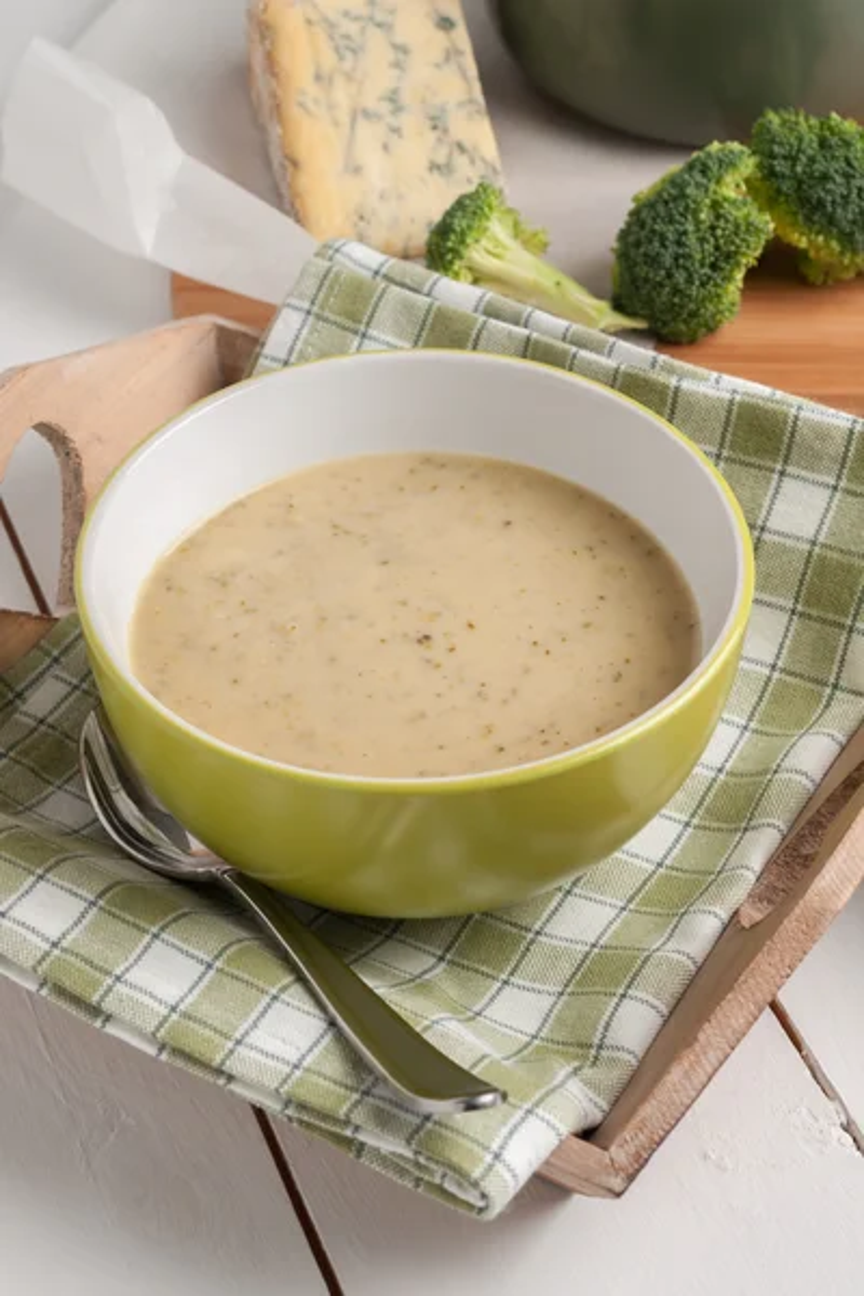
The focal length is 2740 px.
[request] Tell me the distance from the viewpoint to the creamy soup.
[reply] 0.616 metres
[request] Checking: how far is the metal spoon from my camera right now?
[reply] 0.599 metres
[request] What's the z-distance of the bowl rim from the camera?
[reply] 0.557 metres
